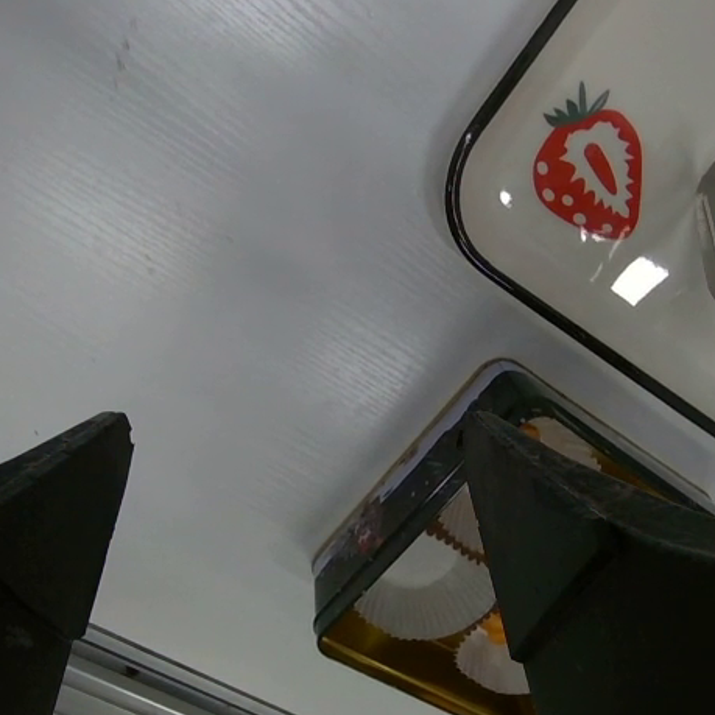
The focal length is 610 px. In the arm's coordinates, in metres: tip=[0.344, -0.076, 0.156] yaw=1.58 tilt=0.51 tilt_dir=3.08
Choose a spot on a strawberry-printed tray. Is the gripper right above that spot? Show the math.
Strawberry-printed tray: pixel (645, 72)
Going straight down, the gripper lands at: (295, 276)
Gap right in the image ≈ 0.145 m
Gap up in the image ≈ 0.085 m
Image right, in the arm's axes = (cos(yaw), sin(yaw)) = (cos(1.58), sin(1.58)) = (-0.009, 1.000)
Image up, in the arm's axes = (-sin(yaw), cos(yaw)) = (-1.000, -0.009)
Move = gap right × image right + gap up × image up = 0.145 × (-0.009, 1.000) + 0.085 × (-1.000, -0.009) = (-0.086, 0.144) m
Target = tip + move = (0.344, -0.076) + (-0.086, 0.144) = (0.258, 0.068) m
Distance to move = √((-0.086)² + 0.144²) = 0.168 m
Lined up (within 0.02 m)? 0.168 ≥ 0.02, so no
